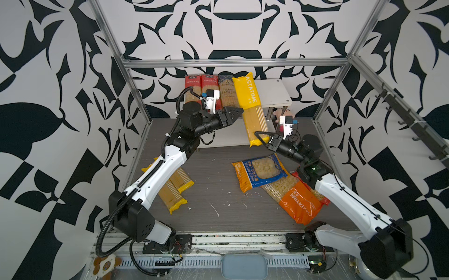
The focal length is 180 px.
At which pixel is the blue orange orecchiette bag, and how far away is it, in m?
(251, 173), 0.915 m
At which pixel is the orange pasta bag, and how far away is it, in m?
(297, 199), 0.848 m
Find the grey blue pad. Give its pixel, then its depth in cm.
(234, 265), 68.0 cm
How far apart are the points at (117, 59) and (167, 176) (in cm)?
77.9
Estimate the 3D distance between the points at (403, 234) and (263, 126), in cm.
45.8
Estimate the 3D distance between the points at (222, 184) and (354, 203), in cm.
59.3
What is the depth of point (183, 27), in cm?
83.9
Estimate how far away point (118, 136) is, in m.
0.949
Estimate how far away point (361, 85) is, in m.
0.884
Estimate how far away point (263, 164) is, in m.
0.968
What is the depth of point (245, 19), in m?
0.817
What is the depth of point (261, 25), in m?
0.835
